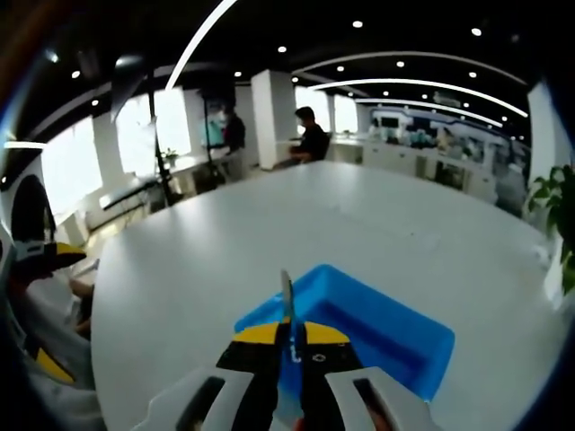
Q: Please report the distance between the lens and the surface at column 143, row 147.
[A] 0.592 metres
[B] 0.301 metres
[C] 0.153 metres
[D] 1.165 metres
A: A
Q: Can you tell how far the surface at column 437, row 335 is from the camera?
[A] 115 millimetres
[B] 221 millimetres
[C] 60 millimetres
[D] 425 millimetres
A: A
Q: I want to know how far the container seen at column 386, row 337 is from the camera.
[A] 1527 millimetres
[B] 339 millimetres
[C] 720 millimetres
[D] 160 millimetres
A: D
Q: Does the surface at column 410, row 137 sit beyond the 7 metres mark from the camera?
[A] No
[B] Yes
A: A
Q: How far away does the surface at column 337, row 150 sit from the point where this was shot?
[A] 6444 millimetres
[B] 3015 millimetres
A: B
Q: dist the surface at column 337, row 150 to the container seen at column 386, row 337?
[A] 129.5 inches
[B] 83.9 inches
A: A
